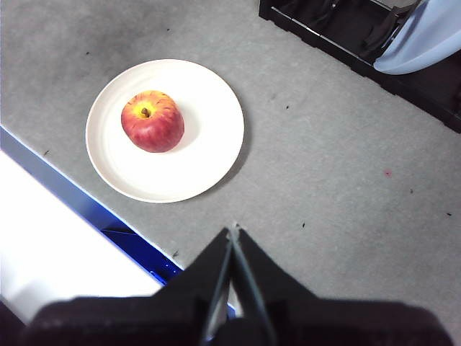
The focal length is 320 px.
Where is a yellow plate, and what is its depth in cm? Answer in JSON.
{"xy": [205, 154], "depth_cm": 43.0}
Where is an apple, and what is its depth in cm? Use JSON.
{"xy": [151, 121], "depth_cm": 37.0}
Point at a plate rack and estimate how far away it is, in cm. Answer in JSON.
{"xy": [339, 32], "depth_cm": 49.1}
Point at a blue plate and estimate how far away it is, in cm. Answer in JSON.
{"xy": [425, 40], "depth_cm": 36.1}
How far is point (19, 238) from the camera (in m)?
0.395
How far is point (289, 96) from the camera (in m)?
0.463
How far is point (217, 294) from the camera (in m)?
0.087
